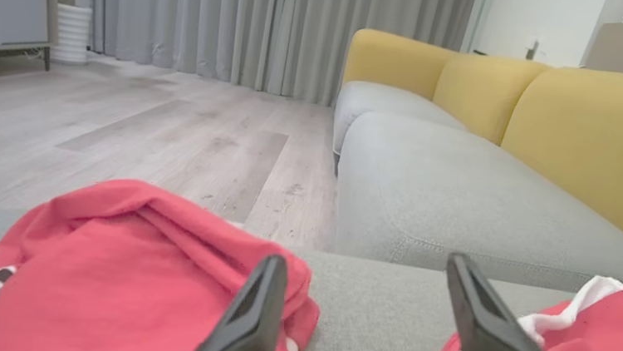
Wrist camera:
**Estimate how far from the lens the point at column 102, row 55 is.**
about 141.3 inches

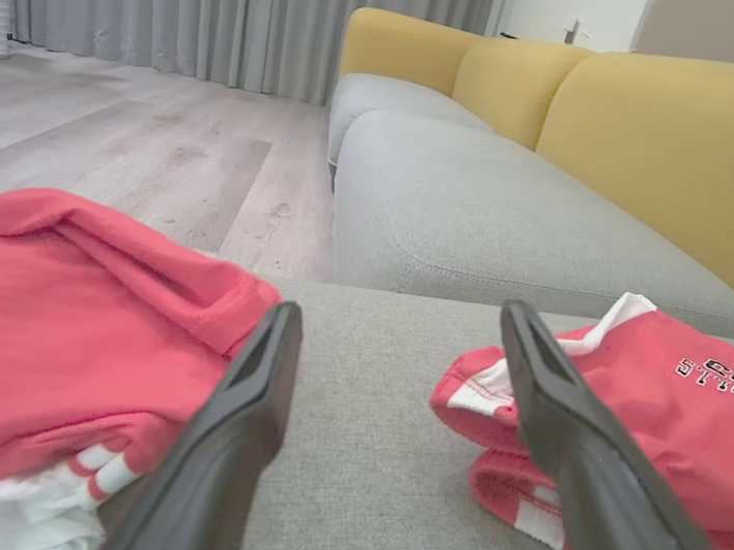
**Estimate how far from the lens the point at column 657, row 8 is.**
about 61.9 inches

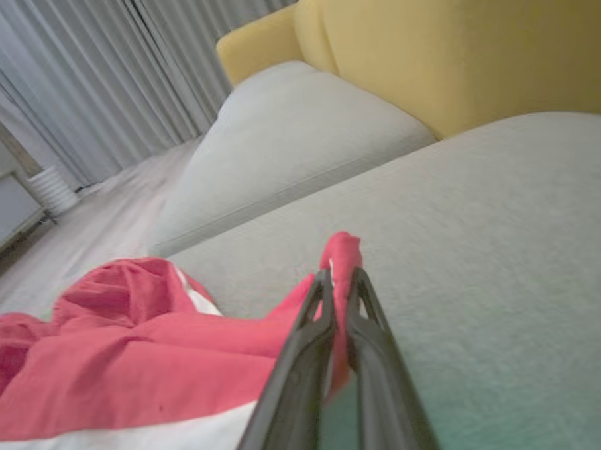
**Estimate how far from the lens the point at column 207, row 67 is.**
about 129.7 inches

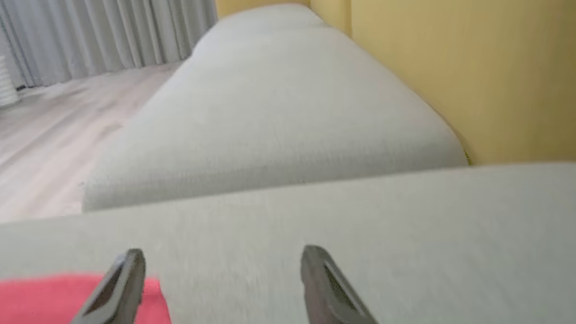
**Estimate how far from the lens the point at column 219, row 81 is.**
about 33.0 inches

